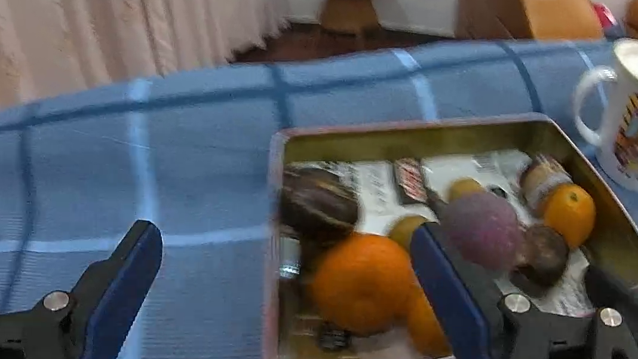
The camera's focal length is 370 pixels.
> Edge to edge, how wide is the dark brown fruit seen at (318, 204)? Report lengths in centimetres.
3.6 cm.
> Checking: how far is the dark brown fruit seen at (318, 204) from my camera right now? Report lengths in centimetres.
15.6 cm.
